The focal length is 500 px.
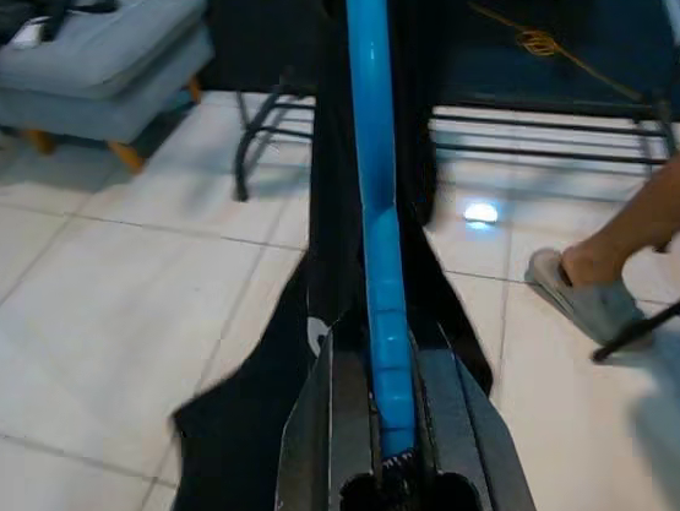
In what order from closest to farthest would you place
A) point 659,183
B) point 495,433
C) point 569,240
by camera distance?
point 495,433 < point 659,183 < point 569,240

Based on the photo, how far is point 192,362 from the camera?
98.2 cm

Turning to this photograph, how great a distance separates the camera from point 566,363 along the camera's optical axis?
88.8cm

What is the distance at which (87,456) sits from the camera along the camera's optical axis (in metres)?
0.876

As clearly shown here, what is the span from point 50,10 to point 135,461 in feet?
3.412

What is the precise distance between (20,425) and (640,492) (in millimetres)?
1062

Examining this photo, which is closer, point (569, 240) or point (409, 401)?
point (409, 401)

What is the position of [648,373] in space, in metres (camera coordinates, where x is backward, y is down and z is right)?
(-0.857, 0.204, 0.535)

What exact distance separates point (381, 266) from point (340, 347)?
0.053ft

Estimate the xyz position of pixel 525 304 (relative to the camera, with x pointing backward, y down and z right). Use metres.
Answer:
(-1.007, 0.099, 0.375)

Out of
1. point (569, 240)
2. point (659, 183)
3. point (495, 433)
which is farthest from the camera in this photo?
point (569, 240)

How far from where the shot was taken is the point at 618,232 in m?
0.803

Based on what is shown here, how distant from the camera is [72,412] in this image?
923mm

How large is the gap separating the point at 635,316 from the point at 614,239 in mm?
174

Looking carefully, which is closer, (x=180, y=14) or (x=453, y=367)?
(x=453, y=367)

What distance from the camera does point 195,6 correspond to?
1298mm

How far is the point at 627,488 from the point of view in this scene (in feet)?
2.501

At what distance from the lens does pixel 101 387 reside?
953 mm

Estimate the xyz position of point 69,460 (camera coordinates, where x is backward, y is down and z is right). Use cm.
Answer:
(-87.4, 36.3, -48.0)

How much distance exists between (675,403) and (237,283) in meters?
0.853

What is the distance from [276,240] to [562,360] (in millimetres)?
657

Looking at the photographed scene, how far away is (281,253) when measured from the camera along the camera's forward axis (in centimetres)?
114.5
